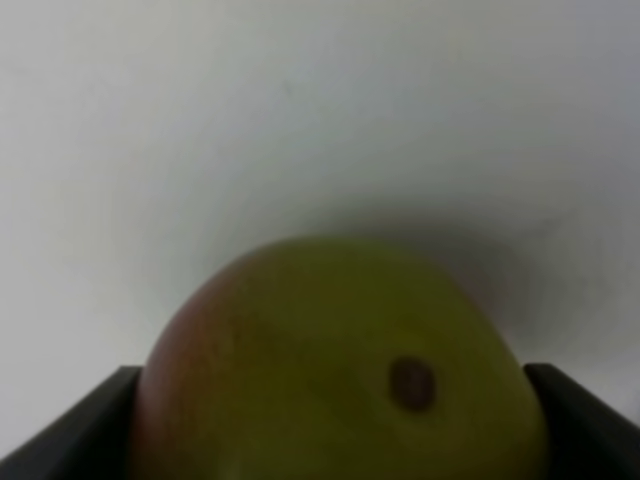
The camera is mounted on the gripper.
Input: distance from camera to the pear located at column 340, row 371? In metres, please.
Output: Roughly 0.090 m
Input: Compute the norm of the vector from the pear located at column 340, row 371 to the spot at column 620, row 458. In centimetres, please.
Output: Roughly 4.1 cm
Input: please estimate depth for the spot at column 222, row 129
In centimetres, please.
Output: Roughly 12.7 cm
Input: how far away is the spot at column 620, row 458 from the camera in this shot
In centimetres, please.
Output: Roughly 8.7 cm
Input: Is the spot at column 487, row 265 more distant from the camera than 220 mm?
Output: No
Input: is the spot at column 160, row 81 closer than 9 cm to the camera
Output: No
